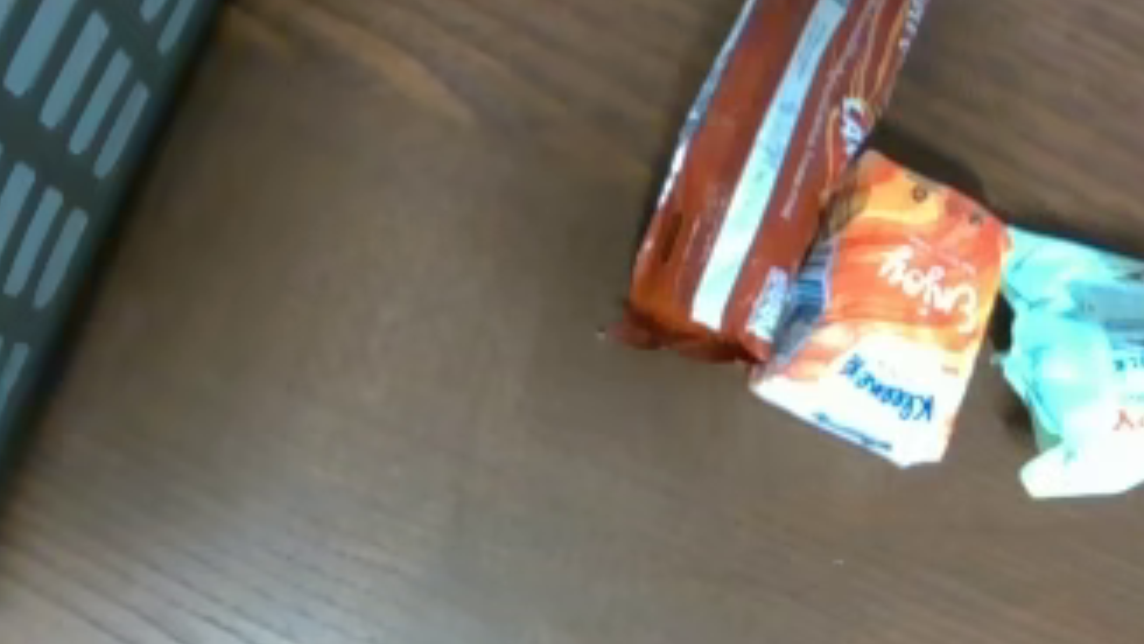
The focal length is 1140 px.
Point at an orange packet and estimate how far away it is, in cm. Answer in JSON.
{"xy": [897, 292], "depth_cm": 30.6}
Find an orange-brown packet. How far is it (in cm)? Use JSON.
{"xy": [802, 75], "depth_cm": 31.3}
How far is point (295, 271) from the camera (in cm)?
33.8
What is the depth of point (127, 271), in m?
0.34
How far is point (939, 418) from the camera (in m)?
0.31
